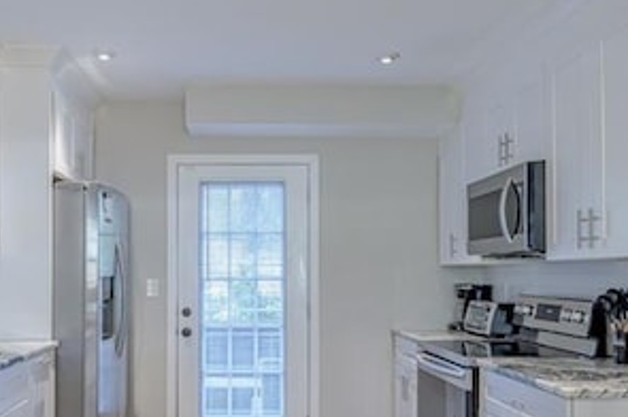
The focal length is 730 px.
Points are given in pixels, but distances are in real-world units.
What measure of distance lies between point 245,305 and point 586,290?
6.98ft

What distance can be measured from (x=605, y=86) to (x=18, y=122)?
266 centimetres

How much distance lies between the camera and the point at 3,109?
3570mm

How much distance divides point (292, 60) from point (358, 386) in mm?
2204

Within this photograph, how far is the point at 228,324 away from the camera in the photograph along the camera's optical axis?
15.8 ft

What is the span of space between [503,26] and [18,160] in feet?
7.93

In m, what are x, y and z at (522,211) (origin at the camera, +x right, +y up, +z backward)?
(0.90, -0.02, -3.34)

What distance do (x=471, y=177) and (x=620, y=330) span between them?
145 centimetres

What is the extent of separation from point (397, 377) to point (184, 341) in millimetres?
1396

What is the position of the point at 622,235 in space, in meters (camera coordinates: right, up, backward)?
(1.07, -0.10, -2.72)

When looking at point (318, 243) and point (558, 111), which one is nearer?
point (558, 111)

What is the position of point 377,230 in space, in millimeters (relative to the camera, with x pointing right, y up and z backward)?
(407, -153, -4944)

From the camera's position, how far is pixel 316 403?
4.81 metres

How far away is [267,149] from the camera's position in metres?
4.85

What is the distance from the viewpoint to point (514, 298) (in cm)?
440

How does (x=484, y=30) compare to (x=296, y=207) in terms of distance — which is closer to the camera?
(x=484, y=30)

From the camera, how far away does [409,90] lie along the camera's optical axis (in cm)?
463

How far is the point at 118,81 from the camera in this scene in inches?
166

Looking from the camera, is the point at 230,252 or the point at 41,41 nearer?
the point at 41,41

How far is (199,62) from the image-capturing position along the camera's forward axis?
3902 mm

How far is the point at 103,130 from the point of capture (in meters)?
4.72
